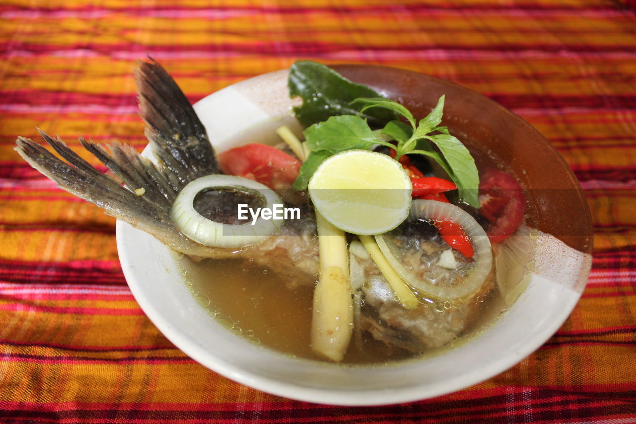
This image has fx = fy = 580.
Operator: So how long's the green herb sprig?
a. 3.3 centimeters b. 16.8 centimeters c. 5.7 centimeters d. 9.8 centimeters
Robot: d.
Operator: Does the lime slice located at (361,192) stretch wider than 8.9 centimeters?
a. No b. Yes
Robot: a.
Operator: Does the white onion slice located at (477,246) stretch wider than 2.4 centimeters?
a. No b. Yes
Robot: b.
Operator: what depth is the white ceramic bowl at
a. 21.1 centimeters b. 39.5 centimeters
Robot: a.
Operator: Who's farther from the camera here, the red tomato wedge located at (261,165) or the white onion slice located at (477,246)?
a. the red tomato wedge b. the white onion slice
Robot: a.
